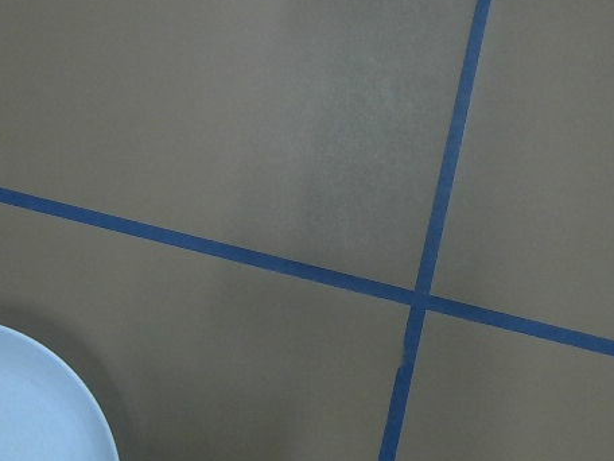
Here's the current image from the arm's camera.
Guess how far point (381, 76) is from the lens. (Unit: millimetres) Roughly 455 mm.
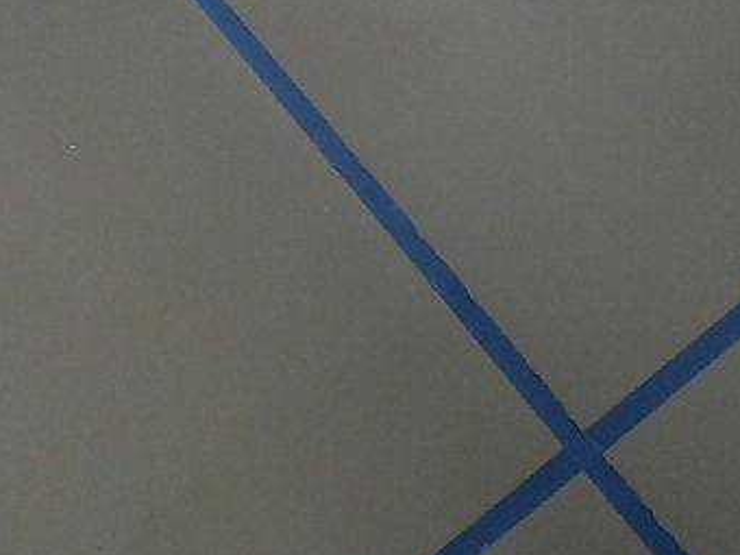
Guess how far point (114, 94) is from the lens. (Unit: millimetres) Roughly 427 mm.
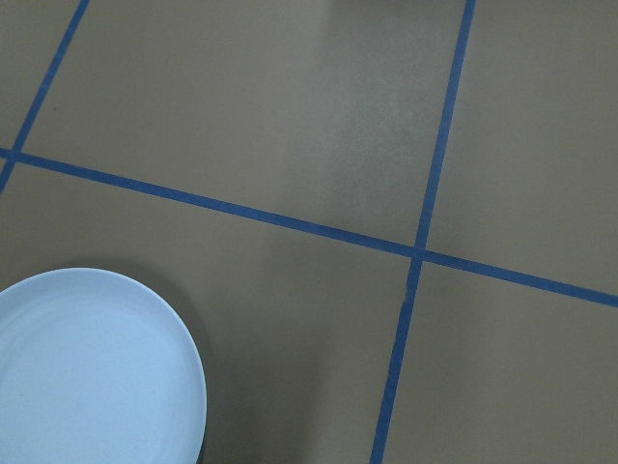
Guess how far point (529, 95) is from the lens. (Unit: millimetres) Roughly 442 mm.
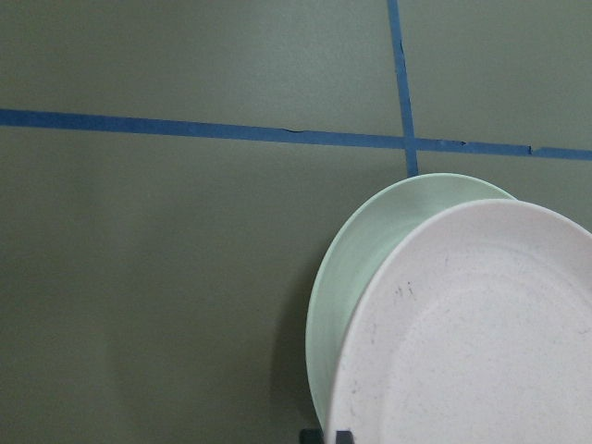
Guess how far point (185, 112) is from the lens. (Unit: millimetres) Roughly 285 mm.
